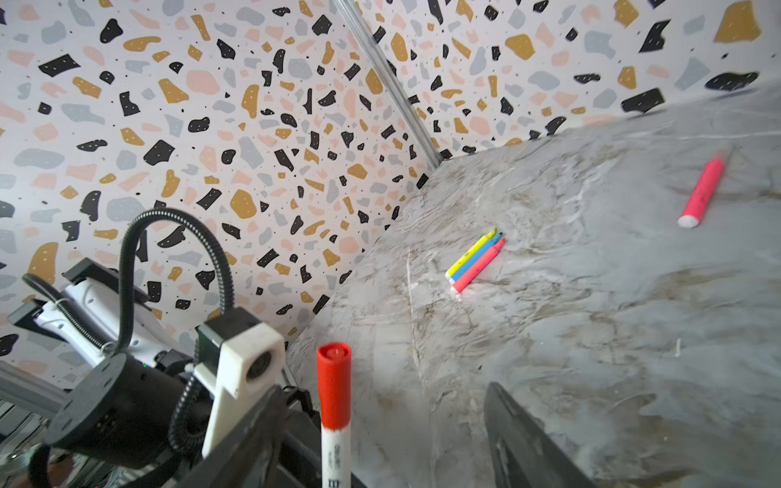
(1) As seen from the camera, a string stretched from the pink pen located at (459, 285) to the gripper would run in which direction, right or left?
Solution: Left.
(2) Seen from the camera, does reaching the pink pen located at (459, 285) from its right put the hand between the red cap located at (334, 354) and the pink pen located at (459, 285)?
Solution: No.
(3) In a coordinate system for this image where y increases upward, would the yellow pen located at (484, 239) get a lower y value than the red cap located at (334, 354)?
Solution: No.
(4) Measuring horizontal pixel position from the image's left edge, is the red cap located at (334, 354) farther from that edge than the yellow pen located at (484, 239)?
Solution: No.
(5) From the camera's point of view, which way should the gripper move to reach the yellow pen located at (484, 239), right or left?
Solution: Right.
